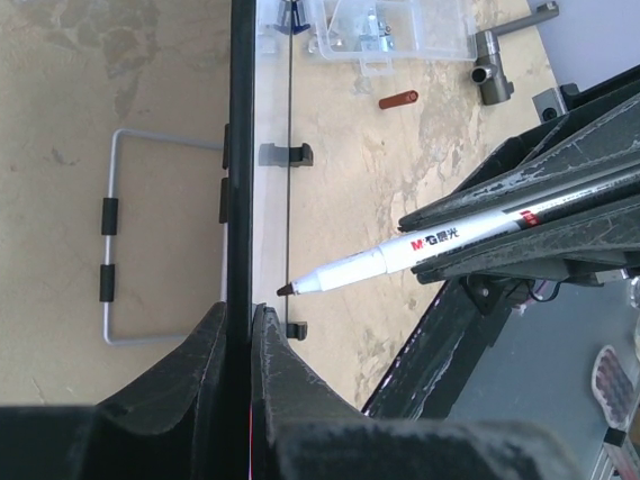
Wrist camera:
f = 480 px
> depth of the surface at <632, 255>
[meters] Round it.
0.16 m
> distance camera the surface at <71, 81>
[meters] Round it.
0.31 m
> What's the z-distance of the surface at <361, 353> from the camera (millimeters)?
502 mm
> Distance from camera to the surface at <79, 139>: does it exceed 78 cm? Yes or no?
no
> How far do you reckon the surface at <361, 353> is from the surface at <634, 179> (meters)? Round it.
0.38 m
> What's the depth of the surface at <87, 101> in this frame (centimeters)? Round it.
32 cm
